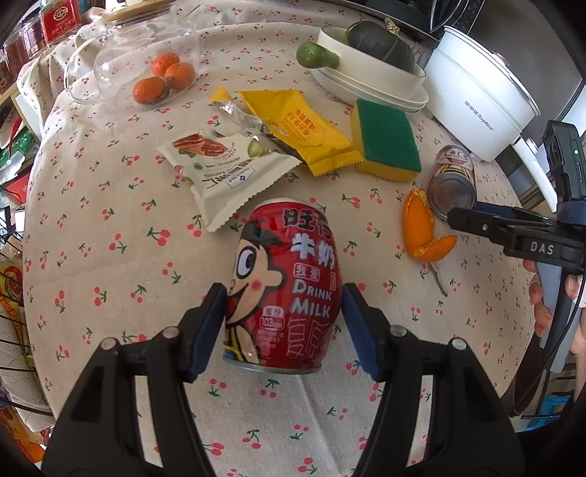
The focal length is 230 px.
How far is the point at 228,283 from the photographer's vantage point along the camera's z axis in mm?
137

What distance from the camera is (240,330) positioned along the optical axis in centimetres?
9.1

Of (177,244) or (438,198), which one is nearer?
(177,244)

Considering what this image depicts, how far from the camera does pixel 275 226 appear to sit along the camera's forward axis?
4.34 inches

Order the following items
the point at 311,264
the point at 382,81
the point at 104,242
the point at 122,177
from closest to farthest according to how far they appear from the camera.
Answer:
the point at 311,264 → the point at 104,242 → the point at 122,177 → the point at 382,81

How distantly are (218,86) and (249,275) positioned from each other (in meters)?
0.24

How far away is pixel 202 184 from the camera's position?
14.4cm

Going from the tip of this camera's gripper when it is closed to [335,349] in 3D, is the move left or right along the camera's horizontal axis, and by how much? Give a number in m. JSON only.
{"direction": "right", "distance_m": 0.034}

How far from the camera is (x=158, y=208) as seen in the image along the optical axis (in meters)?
0.15

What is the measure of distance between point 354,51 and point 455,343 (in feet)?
0.85

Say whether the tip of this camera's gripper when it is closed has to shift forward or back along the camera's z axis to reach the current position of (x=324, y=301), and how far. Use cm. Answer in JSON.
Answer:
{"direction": "back", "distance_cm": 3.2}

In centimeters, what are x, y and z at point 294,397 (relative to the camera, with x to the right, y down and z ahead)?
(0.7, 10.4, 11.3)

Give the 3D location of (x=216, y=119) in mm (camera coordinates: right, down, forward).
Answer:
(-67, -111, 198)

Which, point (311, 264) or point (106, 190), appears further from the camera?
point (106, 190)

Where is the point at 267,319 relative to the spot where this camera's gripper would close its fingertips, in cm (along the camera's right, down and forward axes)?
(-0.6, 0.2, -4.1)

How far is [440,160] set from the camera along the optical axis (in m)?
0.17

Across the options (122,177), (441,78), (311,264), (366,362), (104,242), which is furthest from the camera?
(441,78)

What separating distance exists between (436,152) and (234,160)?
0.26 meters

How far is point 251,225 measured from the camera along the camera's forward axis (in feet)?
0.39

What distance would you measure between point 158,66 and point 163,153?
182 millimetres

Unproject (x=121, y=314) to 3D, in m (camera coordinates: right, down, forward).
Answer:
(-0.108, 0.056, 0.114)

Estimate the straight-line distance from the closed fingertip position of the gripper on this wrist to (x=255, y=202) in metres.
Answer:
0.07

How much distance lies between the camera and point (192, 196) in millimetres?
159

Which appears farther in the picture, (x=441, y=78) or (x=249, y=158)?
(x=441, y=78)

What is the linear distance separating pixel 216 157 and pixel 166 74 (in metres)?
0.16

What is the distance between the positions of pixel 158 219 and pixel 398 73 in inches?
10.63

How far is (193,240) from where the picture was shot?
0.475 ft
